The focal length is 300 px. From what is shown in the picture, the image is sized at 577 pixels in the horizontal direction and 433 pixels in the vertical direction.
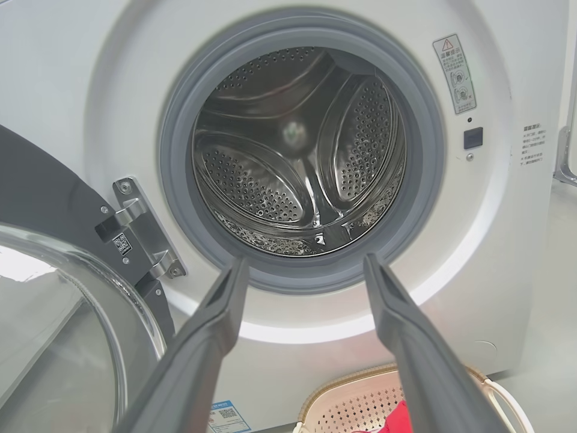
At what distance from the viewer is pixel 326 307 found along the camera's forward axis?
403 millimetres

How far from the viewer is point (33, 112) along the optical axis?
264 millimetres

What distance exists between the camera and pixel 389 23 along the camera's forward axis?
10.00 inches

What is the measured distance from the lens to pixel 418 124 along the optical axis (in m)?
0.294

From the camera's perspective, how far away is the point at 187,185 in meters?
0.318

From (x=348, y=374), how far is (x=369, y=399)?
0.148 ft

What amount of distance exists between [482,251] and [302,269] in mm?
220

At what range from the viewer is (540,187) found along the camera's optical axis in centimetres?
31.2

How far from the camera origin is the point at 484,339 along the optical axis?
41.8 cm

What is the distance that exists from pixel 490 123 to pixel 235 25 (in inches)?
10.50

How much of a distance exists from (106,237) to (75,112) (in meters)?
0.116

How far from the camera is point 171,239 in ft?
1.137

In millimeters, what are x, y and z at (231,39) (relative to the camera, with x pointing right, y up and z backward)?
(-50, 154, -255)

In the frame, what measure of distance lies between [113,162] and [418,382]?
326 millimetres

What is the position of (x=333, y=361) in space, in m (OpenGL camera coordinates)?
(0.064, -0.205, -0.422)

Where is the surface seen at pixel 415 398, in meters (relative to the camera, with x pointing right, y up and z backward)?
(0.026, -0.038, -0.061)

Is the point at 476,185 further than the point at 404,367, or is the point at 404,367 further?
the point at 476,185

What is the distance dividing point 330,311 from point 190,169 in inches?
10.05

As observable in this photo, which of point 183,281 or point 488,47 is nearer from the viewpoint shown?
point 488,47

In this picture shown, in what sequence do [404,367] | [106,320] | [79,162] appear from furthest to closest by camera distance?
[79,162] → [106,320] → [404,367]

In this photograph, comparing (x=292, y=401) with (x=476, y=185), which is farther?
(x=292, y=401)

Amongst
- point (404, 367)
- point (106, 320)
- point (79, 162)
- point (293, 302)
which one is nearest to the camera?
point (404, 367)

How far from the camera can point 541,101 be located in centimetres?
27.1
